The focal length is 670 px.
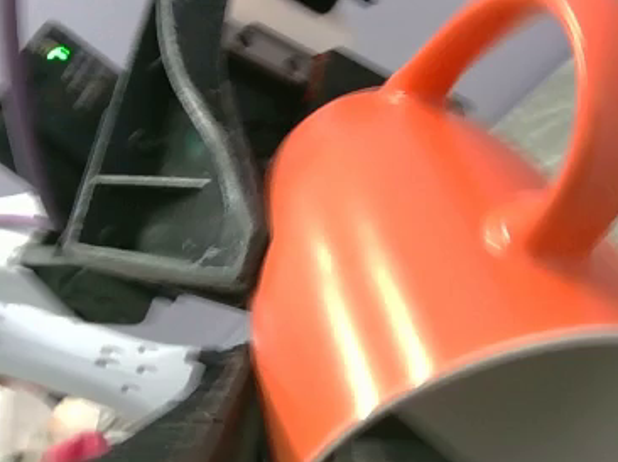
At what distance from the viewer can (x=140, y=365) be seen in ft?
1.62

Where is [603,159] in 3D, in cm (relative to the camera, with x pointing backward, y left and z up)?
(-8.9, -3.9, 1.0)

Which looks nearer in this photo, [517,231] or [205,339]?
[517,231]

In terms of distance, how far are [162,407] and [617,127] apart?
454mm

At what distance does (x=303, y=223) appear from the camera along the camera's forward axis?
5.13 inches

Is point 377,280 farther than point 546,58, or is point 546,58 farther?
point 546,58

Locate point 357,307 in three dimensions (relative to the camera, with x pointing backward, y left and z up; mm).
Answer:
(-106, -8, -12)

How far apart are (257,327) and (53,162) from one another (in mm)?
175

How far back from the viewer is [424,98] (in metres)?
0.15

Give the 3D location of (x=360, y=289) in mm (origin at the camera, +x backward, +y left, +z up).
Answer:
(-108, -8, -10)

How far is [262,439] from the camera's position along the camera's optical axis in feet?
0.41

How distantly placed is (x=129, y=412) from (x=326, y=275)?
42.1 cm

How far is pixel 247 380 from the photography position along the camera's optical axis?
0.12 metres

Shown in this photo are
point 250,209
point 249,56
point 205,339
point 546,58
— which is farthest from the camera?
point 205,339

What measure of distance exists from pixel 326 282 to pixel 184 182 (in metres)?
0.07

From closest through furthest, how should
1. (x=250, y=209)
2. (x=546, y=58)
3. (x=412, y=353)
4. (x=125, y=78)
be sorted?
(x=412, y=353), (x=250, y=209), (x=125, y=78), (x=546, y=58)

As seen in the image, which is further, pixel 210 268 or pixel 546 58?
pixel 546 58

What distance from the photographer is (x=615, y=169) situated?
0.09 meters

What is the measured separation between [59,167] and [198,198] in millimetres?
128

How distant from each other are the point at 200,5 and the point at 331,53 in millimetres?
58

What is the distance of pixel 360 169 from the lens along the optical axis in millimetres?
132

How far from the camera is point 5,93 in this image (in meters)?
0.26

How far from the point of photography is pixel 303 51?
0.807 feet
